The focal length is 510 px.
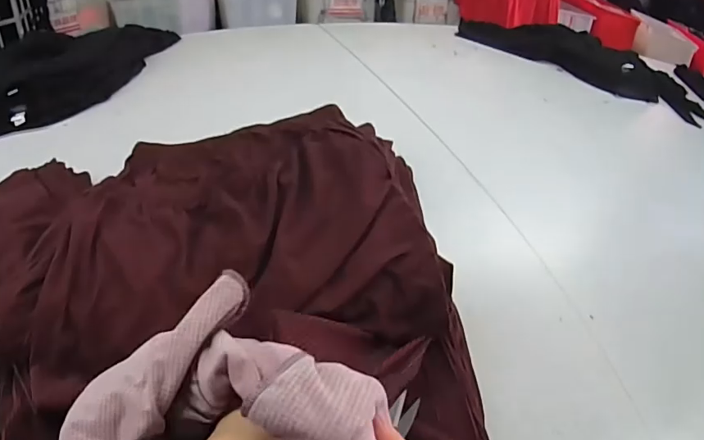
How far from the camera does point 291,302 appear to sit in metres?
0.560

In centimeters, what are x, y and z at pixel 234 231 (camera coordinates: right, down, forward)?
(-15.1, 1.4, 64.2)

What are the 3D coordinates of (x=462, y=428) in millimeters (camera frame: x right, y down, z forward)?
(124, 209, 488)

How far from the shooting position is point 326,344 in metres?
0.447

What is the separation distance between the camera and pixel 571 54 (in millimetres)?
1847

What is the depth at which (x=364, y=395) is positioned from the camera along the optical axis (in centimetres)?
34.4

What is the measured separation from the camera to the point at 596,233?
1.018 meters

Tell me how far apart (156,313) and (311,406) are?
287 millimetres

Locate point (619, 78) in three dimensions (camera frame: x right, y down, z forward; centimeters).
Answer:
(116.2, -64.2, 189.1)

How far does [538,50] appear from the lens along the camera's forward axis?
6.191 feet

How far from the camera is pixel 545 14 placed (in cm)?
453.0

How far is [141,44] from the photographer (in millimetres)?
1649

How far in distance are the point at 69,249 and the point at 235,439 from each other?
35.5cm

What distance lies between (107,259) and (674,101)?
2615 mm

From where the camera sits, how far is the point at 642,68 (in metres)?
2.057

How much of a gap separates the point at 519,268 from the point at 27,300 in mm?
780
